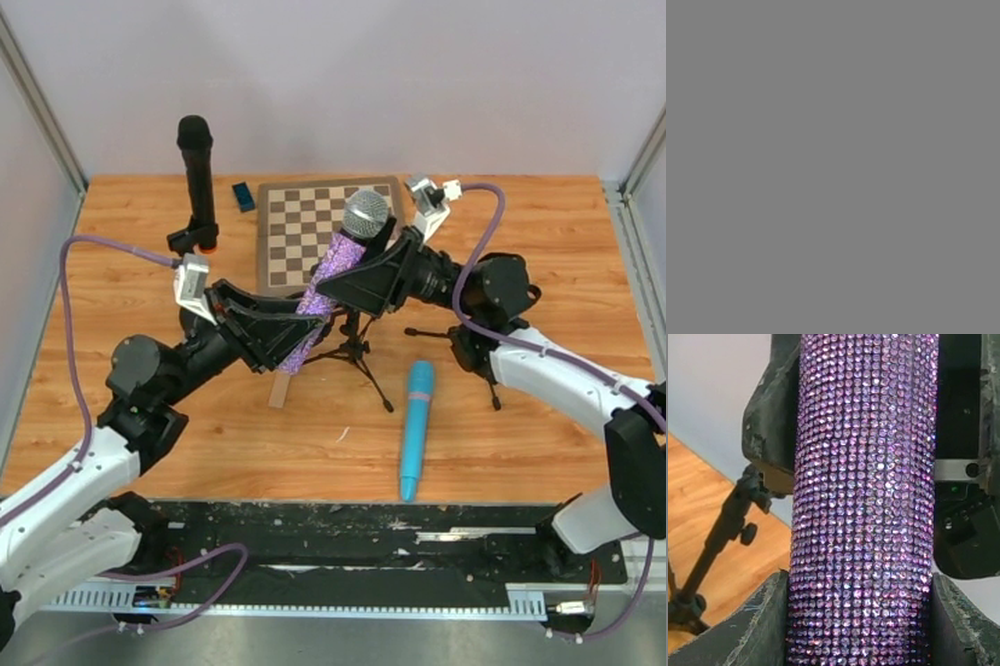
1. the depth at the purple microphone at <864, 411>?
13.2 cm.
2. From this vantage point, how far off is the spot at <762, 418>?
13.5 cm.
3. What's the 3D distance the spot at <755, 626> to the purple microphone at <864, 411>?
6.1 cm.
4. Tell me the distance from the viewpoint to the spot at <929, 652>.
12.6 cm.
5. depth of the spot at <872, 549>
12.4 cm.
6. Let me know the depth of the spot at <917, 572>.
12.7 cm.
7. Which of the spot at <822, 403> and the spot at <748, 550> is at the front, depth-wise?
The spot at <822, 403>.
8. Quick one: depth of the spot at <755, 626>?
10.1 cm.
